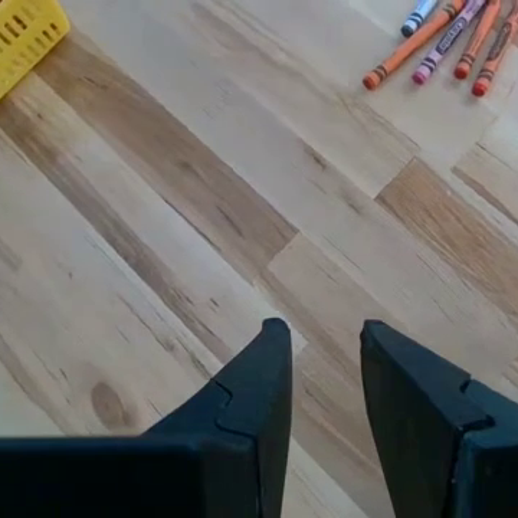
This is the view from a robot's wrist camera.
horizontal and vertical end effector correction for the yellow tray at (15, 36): Left by 7.3 inches, up by 3.4 inches.
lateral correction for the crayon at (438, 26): Right by 3.3 inches.
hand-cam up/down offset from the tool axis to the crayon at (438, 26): Up by 3.6 inches.
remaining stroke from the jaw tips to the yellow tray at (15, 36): 9.0 inches.
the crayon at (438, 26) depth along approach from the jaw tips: 9.1 inches.
